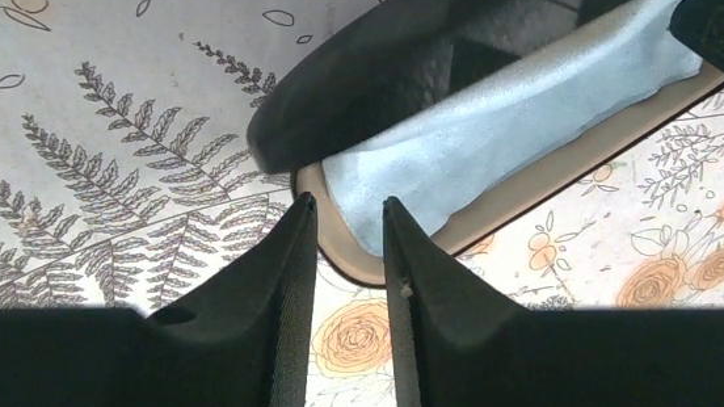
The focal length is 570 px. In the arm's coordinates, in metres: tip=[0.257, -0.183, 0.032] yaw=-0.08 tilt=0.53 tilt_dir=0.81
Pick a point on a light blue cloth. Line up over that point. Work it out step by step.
Light blue cloth: at (451, 151)
Where the gripper would land: (333, 177)
Gap right in the image ≈ 0.038 m
Gap up in the image ≈ 0.002 m
Image right, in the arm's axes = (cos(yaw), sin(yaw)) = (cos(-0.08), sin(-0.08)) = (0.997, -0.080)
Image up, in the arm's axes = (-sin(yaw), cos(yaw)) = (0.080, 0.997)
Move = gap right · image right + gap up · image up = 0.038 · (0.997, -0.080) + 0.002 · (0.080, 0.997) = (0.038, -0.001) m
Target = tip + move = (0.257, -0.183) + (0.038, -0.001) = (0.295, -0.184) m
Length of the move = √(0.038² + (-0.001)²) = 0.038 m
Lined up before the move (within 0.02 m)? 0.038 ≥ 0.02, so no
